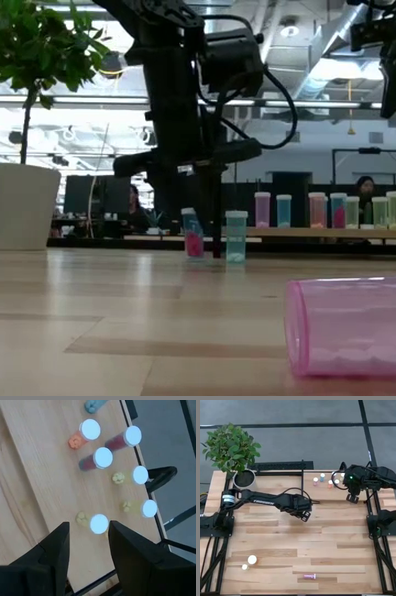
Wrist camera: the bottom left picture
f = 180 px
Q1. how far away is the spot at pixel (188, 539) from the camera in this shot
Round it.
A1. 1.7 meters from the camera.

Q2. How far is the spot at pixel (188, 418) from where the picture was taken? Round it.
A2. 1.7 meters from the camera.

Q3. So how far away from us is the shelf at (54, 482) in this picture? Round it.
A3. About 0.3 meters.

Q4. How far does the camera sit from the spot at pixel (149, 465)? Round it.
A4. Roughly 1.5 meters.

